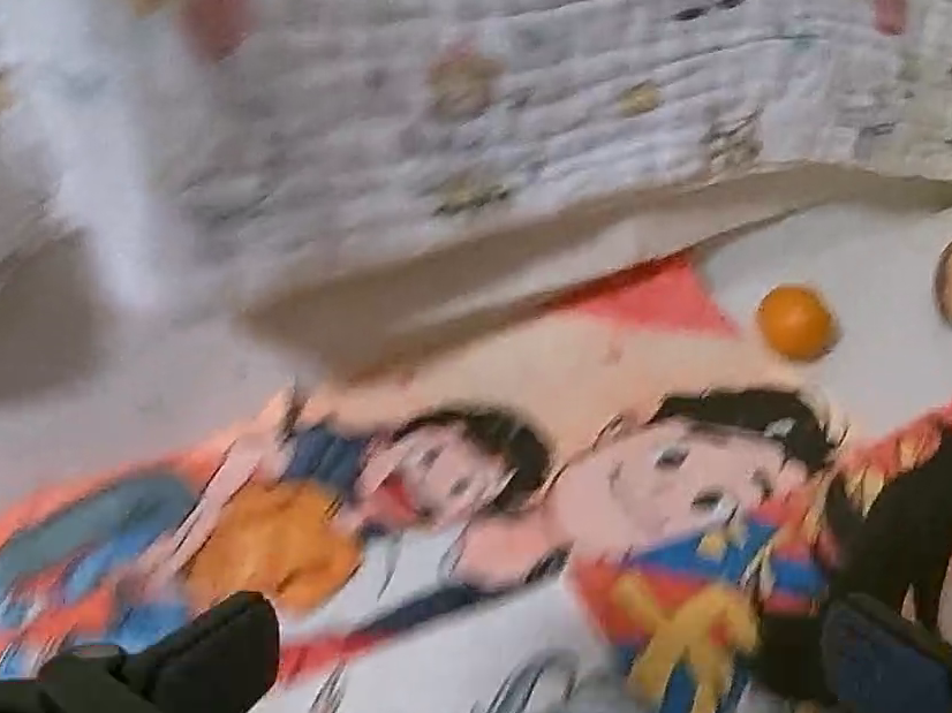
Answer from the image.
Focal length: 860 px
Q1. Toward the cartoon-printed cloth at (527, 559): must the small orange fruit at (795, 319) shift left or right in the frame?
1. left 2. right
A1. 1

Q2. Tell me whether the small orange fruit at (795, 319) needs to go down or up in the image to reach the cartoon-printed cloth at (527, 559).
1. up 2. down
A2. 2

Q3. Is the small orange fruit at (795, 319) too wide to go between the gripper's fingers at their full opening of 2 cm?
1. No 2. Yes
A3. 2

